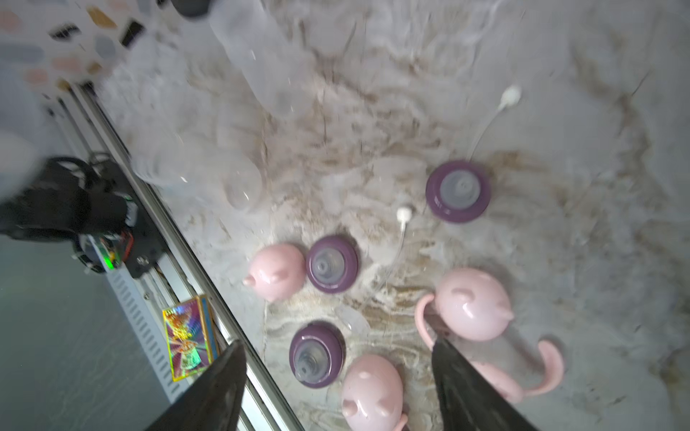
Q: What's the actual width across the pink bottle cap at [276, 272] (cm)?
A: 6.6
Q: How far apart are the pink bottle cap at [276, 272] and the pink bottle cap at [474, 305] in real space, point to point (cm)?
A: 20.7
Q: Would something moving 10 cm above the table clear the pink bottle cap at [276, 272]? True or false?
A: True
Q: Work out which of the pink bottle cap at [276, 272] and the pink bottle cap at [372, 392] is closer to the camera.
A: pink bottle cap at [372, 392]
